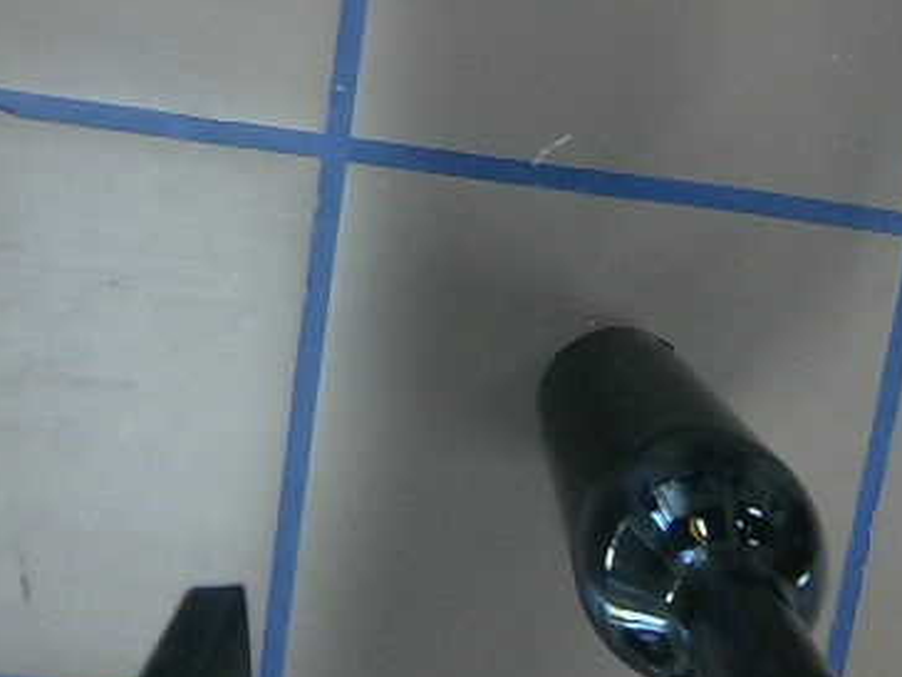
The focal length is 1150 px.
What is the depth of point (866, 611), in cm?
49.7
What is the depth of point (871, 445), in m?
0.485
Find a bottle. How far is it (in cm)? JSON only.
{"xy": [690, 526], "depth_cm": 30.7}
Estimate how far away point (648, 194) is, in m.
0.462
